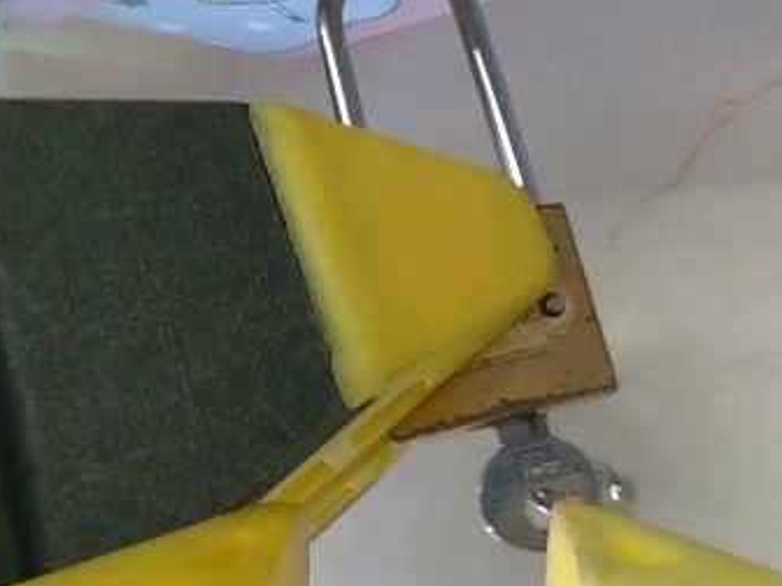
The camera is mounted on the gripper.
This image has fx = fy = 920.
Please check if the fingers are aligned to the small brass padlock @ column 571, row 338 within 0.3 inches.
No
If the hand keeps moving straight where it points, how far until the fingertips are level with the small brass padlock @ column 571, row 338?
1.0 inches or so.
